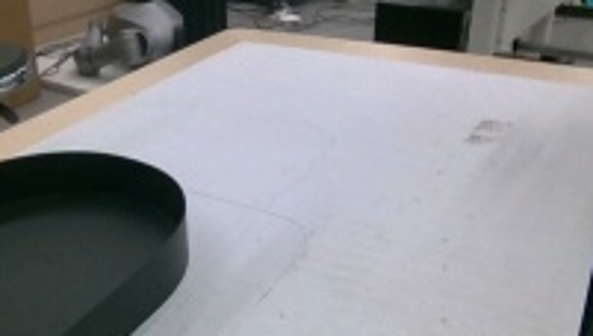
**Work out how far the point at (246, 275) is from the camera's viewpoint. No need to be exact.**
I'd estimate 33 cm.

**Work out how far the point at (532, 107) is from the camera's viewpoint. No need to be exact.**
I'd estimate 54 cm.

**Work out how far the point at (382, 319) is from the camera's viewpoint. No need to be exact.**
I'd estimate 30 cm.

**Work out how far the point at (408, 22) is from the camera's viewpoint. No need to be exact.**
I'd estimate 227 cm.

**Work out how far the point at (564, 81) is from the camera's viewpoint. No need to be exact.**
I'd estimate 65 cm.

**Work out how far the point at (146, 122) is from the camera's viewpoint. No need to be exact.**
I'd estimate 51 cm.

